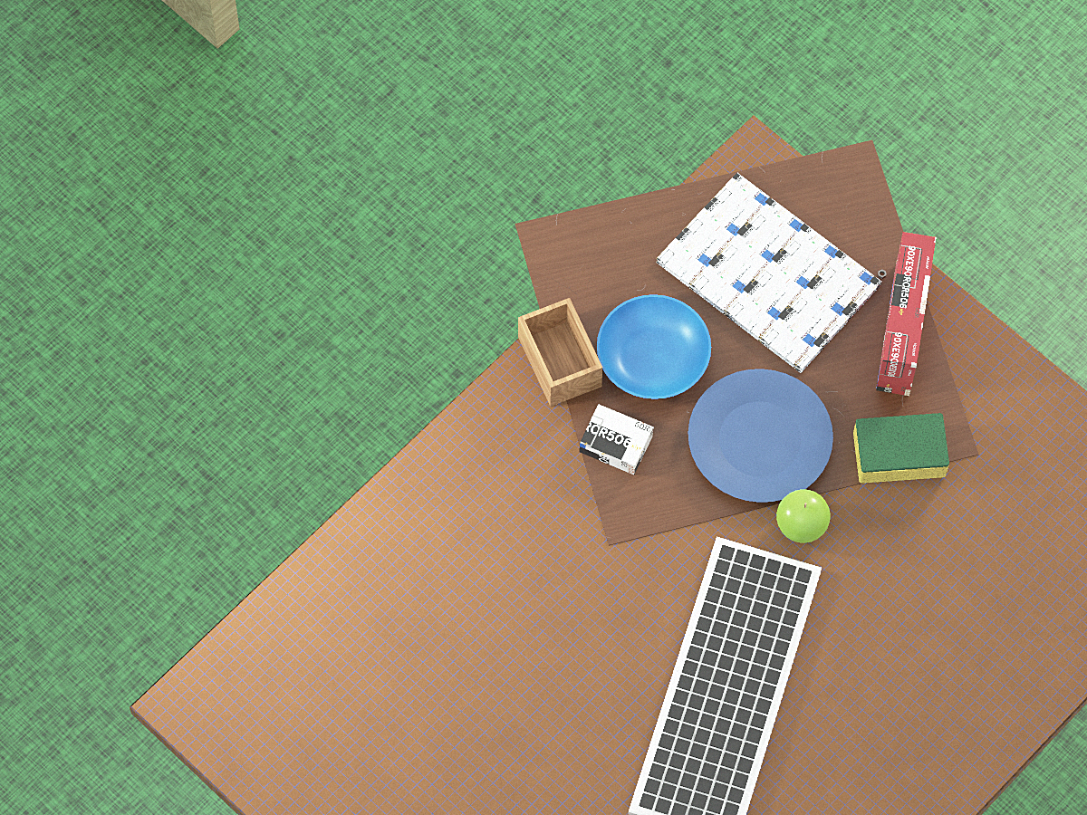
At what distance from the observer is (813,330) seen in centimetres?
449.1

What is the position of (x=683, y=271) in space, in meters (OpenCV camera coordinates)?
(0.172, -0.167, 4.522)

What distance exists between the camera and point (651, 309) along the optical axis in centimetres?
449.4

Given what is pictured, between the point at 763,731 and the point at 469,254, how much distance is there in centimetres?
146.8

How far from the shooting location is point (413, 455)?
14.549 feet

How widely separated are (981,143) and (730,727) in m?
1.634

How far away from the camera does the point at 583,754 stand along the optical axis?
4.285 m

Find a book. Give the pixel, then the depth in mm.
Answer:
(768, 272), 4522 mm

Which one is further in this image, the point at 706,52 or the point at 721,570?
the point at 706,52

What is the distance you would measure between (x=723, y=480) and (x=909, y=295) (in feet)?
1.034

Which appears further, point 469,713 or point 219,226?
point 219,226

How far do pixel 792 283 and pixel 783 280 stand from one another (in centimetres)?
1.1

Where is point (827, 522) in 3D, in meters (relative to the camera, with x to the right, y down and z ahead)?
(0.336, 0.136, 4.360)

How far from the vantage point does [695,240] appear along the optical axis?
14.892 feet

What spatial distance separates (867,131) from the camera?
222.63 inches

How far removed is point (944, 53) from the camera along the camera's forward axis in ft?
18.734

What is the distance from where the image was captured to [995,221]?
18.355 feet

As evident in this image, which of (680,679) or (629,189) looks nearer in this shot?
(680,679)

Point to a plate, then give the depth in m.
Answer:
(760, 435), 4.442 m
